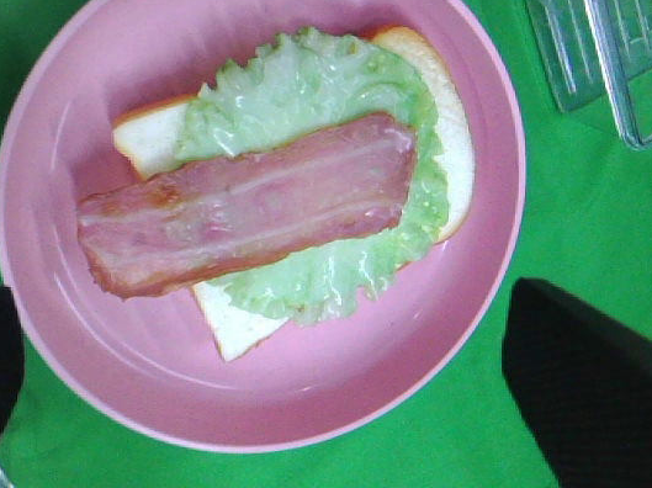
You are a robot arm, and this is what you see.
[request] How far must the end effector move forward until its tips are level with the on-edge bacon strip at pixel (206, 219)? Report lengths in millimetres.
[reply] 99 mm
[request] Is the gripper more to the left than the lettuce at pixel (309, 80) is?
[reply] yes
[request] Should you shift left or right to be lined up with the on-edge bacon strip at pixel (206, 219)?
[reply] left
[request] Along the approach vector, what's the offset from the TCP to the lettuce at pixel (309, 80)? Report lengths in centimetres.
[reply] 12.1 cm
